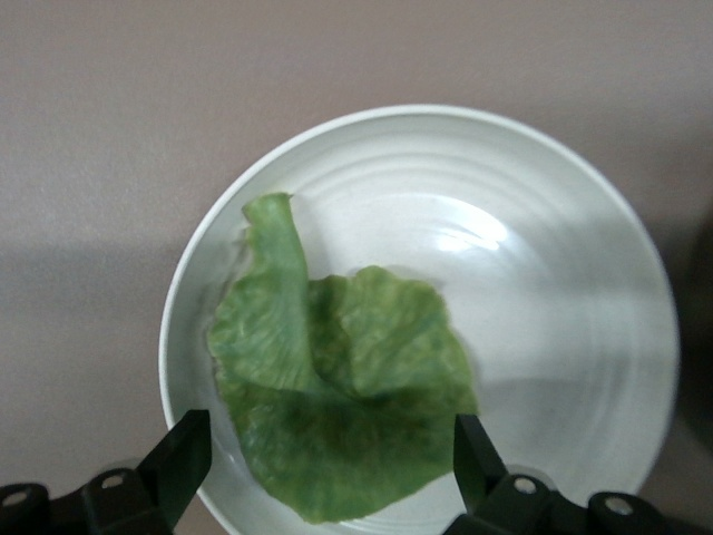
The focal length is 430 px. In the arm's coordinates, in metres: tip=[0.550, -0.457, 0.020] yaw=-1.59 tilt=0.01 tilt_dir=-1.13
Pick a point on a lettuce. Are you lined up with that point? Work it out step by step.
Lettuce: pixel (335, 390)
Going straight down, the gripper lands at: (333, 431)
Gap right in the picture ~ 0.002 m
Gap up in the picture ~ 0.015 m
Picture right, in the arm's axes = (cos(yaw), sin(yaw)) = (cos(-1.59), sin(-1.59)) = (-0.019, -1.000)
Picture up, in the arm's axes = (-sin(yaw), cos(yaw)) = (1.000, -0.019)
Move = gap right * picture right + gap up * picture up = 0.002 * (-0.019, -1.000) + 0.015 * (1.000, -0.019) = (0.015, -0.002) m
Goal = tip + move = (0.550, -0.457) + (0.015, -0.002) = (0.565, -0.459) m
Length of the move = sqrt(0.015**2 + (-0.002)**2) = 0.015 m
Lined up (within 0.02 m)? 0.015 < 0.02, so yes
